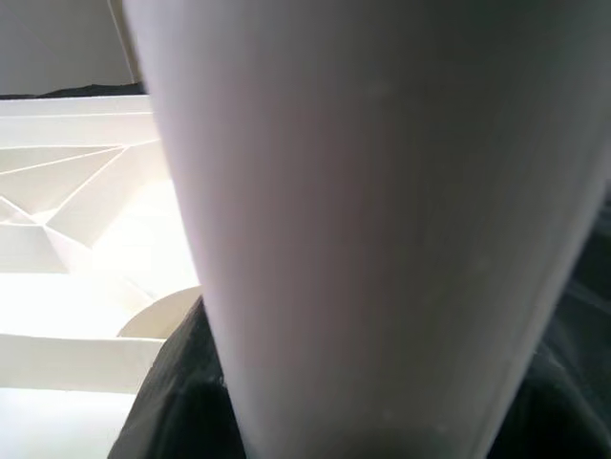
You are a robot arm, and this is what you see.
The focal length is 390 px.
Compute the depth of the spot at (338, 139) in camera coordinates. Give it in millimeters. Number only.
Answer:
41
Can you estimate how far the spot at (164, 384) is from the spot at (440, 344)? Give it in millimeters. Number only.
Answer:
42
If I'm looking through this camera, how far away is the spot at (415, 97)? Give it in millimeters. Number only.
Answer:
39
Let me know the depth of the spot at (495, 125). Give it in millimeters. Number only.
Answer:
41
Guess how far the spot at (448, 50) is from the lens. Give it in millimeters. Number only.
Answer:
36
Estimate how far from the lens the spot at (380, 221) is. Give it in millimeters. Number only.
Answer:
46
